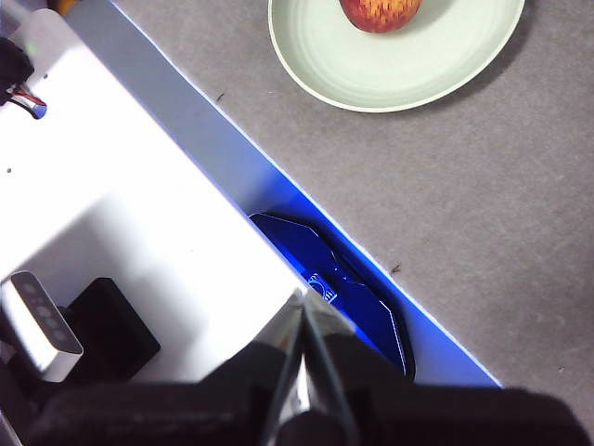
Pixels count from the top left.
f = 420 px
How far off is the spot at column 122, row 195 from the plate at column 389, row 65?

0.264 metres

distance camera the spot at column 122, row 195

0.390 metres

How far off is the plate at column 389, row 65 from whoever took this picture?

0.342 metres

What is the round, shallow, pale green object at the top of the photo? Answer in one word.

Plate

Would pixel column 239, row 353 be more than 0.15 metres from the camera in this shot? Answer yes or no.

no

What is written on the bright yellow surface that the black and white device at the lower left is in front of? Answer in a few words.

That surface is white, not yellow

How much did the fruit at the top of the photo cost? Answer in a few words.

Can't tell from the photo

